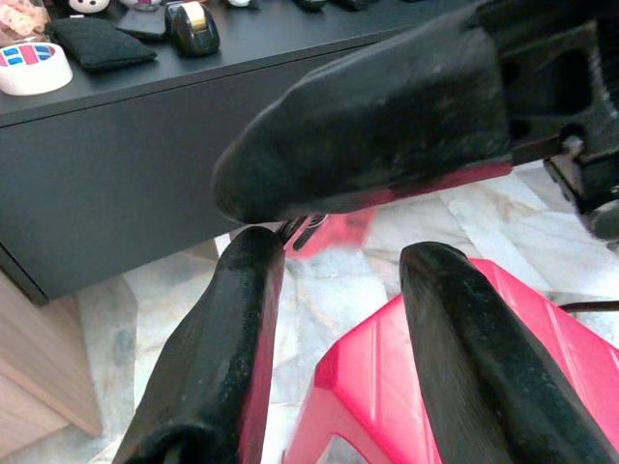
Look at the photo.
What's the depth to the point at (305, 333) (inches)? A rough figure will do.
about 36 in
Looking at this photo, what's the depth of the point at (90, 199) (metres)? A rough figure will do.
about 0.62 m
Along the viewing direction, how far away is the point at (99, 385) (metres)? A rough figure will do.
about 0.83 m
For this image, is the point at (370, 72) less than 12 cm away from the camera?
yes
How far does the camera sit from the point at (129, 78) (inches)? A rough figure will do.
about 22 in
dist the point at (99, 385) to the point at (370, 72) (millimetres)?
about 951 mm
